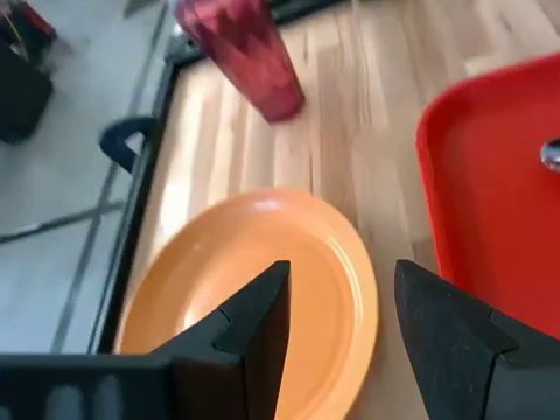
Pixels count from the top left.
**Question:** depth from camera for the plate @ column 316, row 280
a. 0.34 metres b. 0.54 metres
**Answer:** a. 0.34 metres

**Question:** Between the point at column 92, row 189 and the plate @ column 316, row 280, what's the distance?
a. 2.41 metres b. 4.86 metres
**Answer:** a. 2.41 metres

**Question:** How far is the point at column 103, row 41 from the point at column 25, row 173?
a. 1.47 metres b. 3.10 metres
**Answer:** a. 1.47 metres

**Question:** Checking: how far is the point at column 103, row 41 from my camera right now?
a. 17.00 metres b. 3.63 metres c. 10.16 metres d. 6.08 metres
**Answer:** b. 3.63 metres

